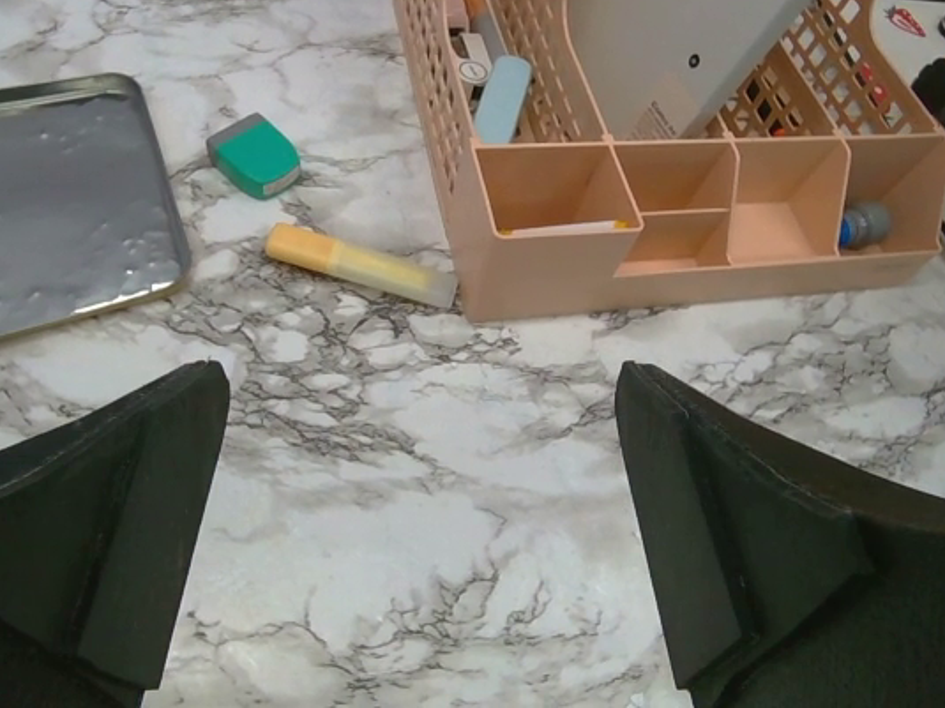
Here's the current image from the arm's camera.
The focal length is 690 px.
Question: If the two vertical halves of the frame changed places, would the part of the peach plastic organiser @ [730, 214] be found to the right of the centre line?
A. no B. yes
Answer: A

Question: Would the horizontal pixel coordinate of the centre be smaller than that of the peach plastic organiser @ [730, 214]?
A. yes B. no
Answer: A

